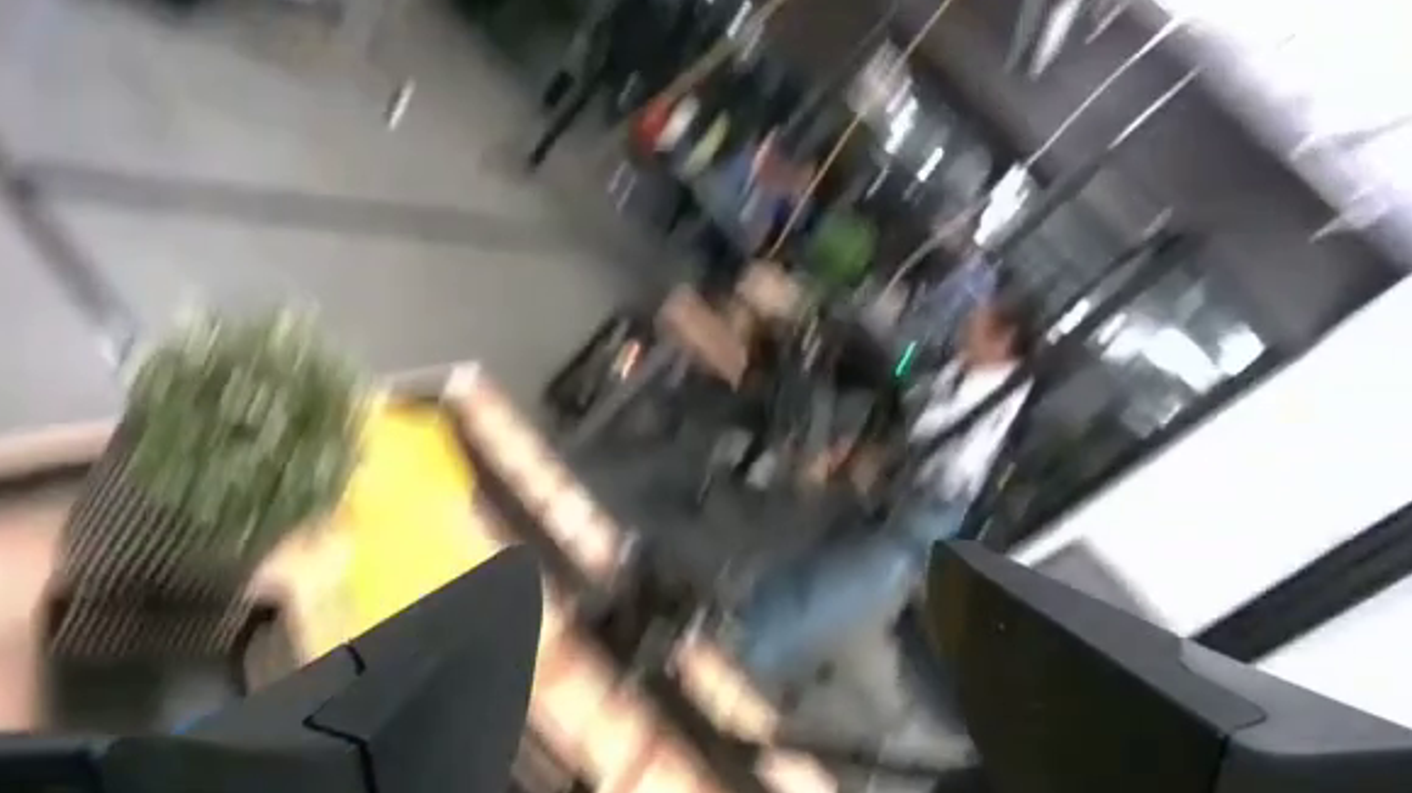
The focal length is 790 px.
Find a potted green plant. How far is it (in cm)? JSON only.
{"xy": [222, 468], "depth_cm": 48.6}
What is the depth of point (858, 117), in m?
3.13
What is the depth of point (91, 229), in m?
1.71
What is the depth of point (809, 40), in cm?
308.9
